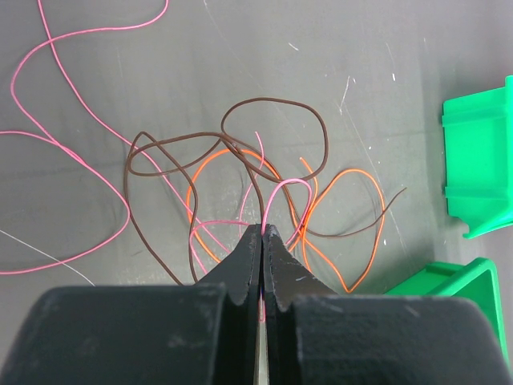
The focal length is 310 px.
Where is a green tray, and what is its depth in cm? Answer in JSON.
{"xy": [458, 280], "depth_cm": 31.4}
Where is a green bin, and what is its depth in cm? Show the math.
Position in the image: (476, 120)
Opposite edges: (477, 93), (477, 235)
Span in pixels = 235 − 93 = 142 px
True span ≈ 16.5 cm
Depth = focal length × true span ÷ span in pixels = 310 × 16.5 ÷ 142 = 36.0 cm
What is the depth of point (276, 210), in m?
0.283
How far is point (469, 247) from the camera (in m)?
0.431
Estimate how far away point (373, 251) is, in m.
0.340
